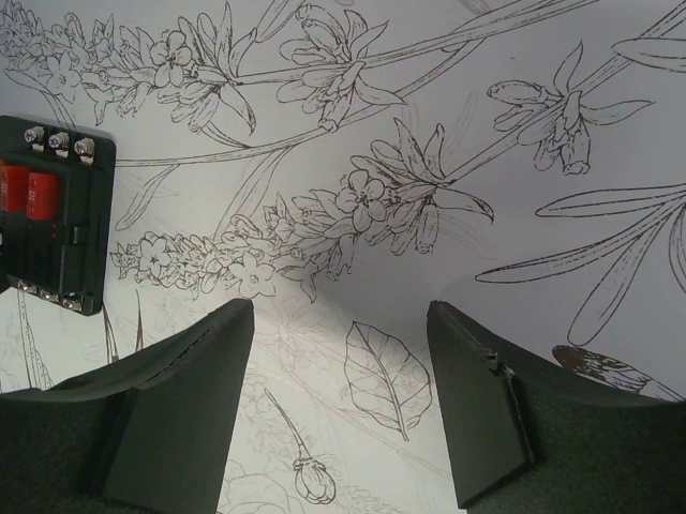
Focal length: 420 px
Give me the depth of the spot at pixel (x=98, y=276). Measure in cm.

~19.9 centimeters

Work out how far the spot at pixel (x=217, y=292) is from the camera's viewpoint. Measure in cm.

~18.3 centimeters

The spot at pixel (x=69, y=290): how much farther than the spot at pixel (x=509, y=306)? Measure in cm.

~4.2 centimeters

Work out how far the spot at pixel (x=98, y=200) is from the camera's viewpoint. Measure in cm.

~18.6 centimeters

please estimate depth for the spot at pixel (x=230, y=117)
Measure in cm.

~16.9 centimeters

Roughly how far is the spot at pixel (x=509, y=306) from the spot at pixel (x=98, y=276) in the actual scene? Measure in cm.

~18.3 centimeters

